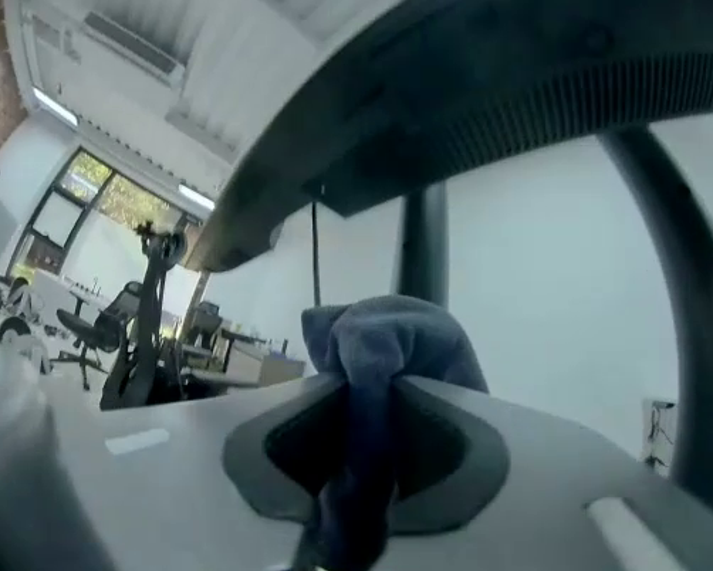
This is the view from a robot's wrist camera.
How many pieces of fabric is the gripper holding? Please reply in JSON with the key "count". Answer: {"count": 1}
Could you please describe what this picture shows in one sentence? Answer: A wide-angle view from a robot's gripper shows it holding a piece of blue fabric in a bright white room, with office chairs, desks and windows in the background.
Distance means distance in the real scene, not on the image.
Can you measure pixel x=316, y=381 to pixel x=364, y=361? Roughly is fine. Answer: 2 centimeters
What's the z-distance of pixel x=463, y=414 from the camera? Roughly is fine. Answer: 6 centimeters
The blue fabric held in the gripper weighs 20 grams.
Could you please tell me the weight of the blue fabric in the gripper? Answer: 20 grams
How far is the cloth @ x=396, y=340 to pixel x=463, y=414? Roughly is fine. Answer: 4 centimeters
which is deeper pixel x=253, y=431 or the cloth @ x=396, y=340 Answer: the cloth @ x=396, y=340
